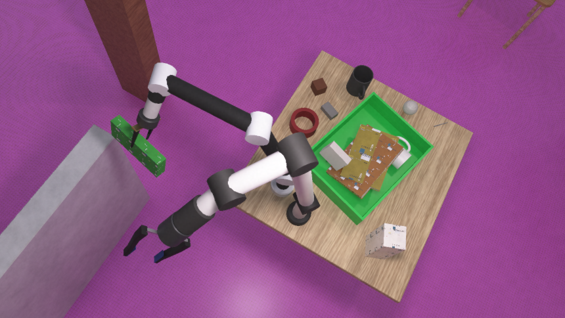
- Give the depth of the box located at [385, 241] relative to the camera. I need it in metres. Return JSON.
- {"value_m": 1.35}
- When you look at this photo, can you tell me which of the two, the spot at pixel [451, 221] or the cube located at [318, 87], is positioned farther away from the camera that took it? Return JSON.
- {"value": "spot at pixel [451, 221]"}
- Please determine whether the spot at pixel [259, 255] is closer to the camera than the spot at pixel [366, 253]. Return JSON.
- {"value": false}
- How far is the cube located at [318, 87] to the block located at [329, 110]? I need it in metres. Return JSON.
- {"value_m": 0.10}
- Camera-to-mug located at [362, 76] range? I need it in metres. Return JSON.
- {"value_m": 1.75}
- Where along the depth axis is the spot at pixel [309, 116], counting from the camera? I need it in metres. Return JSON.
- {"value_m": 1.68}
- Let me know the depth of the block located at [329, 110]. I need it in metres. Return JSON.
- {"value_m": 1.69}
- Tell me the distance from the camera to the spot at pixel [371, 137]. I need it in metres. Return JSON.
- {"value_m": 1.60}
